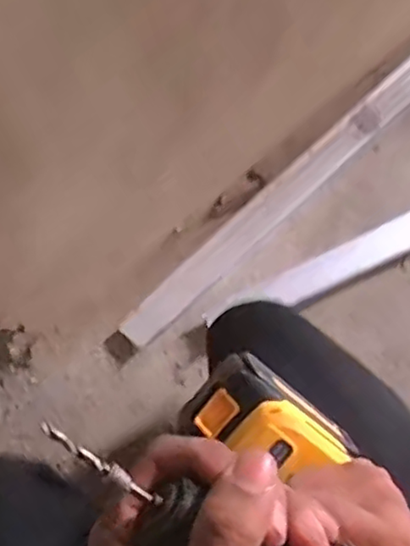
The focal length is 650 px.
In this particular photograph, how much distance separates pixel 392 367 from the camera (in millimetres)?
835

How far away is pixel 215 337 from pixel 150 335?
166 mm

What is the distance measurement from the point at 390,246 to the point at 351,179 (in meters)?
0.112

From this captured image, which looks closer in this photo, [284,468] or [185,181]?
[284,468]

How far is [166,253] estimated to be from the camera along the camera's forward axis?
87.1cm

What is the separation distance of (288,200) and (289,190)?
0.60 inches

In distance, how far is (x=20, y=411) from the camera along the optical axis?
0.826 m

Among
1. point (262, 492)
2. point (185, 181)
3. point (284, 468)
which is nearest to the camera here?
point (262, 492)

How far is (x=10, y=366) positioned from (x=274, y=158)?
458 mm

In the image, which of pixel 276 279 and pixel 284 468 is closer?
pixel 284 468

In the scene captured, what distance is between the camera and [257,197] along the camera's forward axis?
2.980 ft

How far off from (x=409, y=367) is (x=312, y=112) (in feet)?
1.216

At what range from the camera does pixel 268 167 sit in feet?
3.024

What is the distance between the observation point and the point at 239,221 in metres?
0.885

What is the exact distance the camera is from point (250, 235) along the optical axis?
881 mm

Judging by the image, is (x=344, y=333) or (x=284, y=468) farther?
(x=344, y=333)

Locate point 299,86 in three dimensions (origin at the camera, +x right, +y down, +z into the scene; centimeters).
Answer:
(12.3, -24.1, 84.7)

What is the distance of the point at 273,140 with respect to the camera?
905 millimetres

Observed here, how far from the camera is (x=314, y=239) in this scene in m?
0.899

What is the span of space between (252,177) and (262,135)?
2.65 inches

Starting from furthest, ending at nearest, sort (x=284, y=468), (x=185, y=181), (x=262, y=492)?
1. (x=185, y=181)
2. (x=284, y=468)
3. (x=262, y=492)

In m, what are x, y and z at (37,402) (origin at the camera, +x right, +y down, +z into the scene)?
(-0.215, 0.168, 0.831)

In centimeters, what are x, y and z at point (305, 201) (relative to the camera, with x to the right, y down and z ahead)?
(14.1, -9.8, 90.3)
